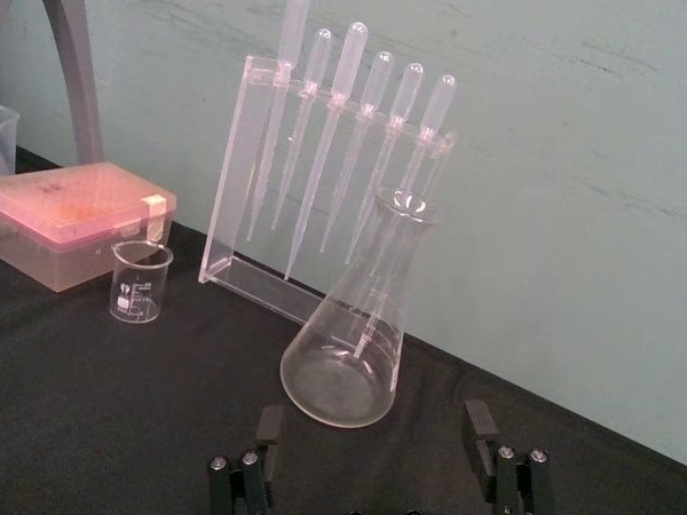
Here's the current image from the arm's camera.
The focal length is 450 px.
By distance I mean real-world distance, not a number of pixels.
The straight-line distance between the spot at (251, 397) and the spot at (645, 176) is 52cm.
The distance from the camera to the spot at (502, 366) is 67cm.
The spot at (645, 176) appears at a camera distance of 53cm.
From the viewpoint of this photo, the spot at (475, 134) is 58cm away.
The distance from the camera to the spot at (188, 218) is 80cm.
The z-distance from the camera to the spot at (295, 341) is 33cm.
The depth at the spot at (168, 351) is 31cm.
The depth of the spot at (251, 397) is 30cm.
